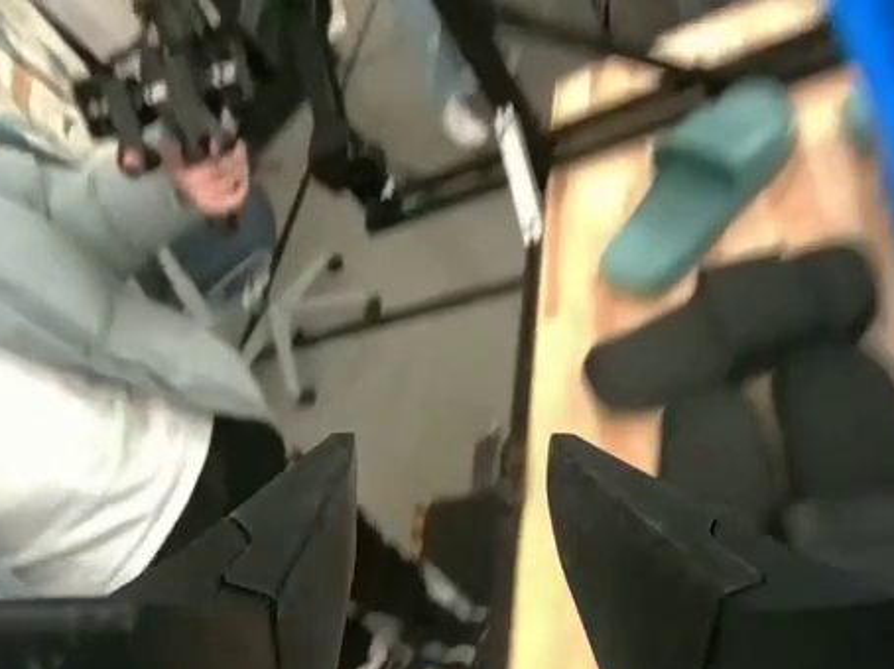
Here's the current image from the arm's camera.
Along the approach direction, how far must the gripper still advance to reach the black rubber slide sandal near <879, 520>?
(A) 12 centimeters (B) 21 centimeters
(B) 21 centimeters
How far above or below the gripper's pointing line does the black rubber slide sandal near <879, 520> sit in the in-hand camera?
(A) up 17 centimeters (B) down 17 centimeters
(B) down 17 centimeters
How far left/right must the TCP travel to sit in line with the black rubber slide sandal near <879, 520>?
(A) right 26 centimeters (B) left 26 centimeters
(A) right 26 centimeters
